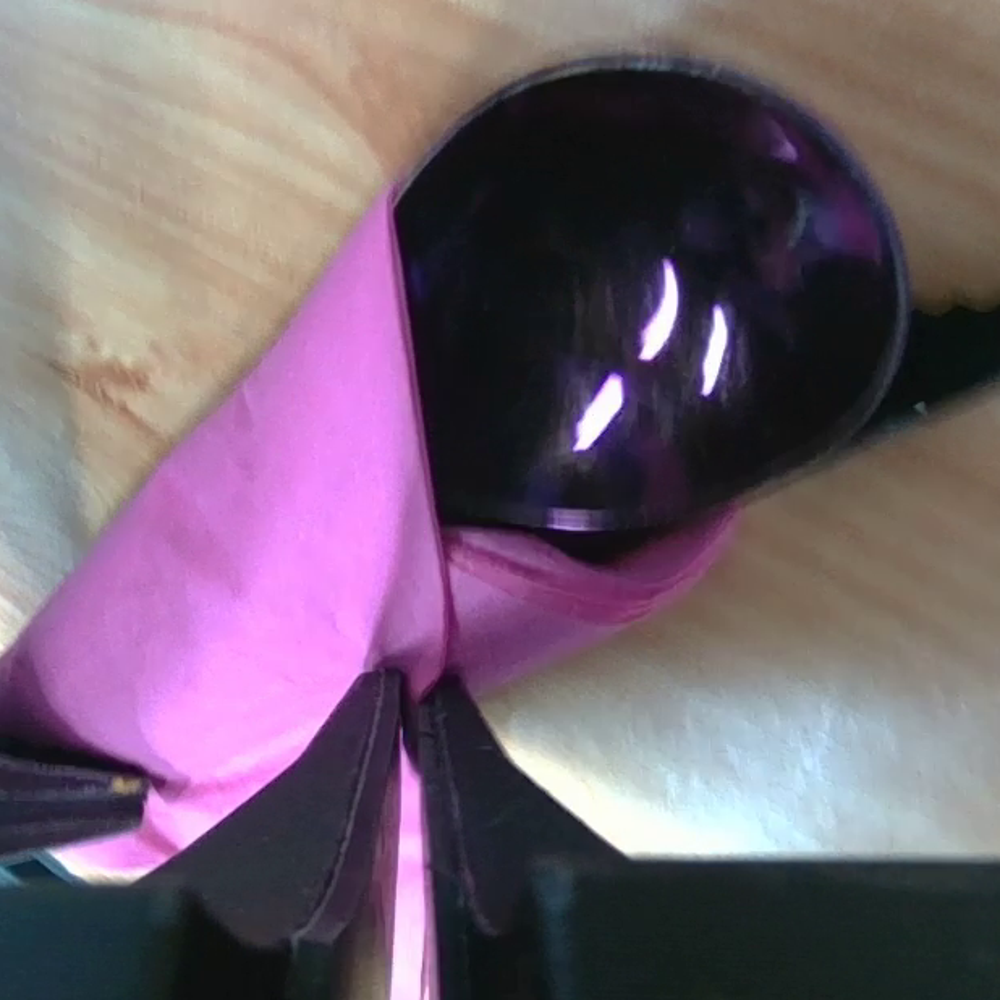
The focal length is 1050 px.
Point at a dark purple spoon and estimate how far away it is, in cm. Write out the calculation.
Position in the image: (651, 237)
Endpoints: (413, 337), (904, 260)
Size in pixels = sqrt((904 - 413)^2 + (337 - 260)^2) = 497 px
Real size: about 4.7 cm
Depth = focal length * real size / size in pixels = 1050 * 4.7 / 497 = 9.9 cm
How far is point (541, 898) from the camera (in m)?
0.037
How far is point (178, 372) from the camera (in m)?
0.147
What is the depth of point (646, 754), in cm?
13.7
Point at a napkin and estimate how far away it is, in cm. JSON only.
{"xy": [275, 576], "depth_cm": 14.2}
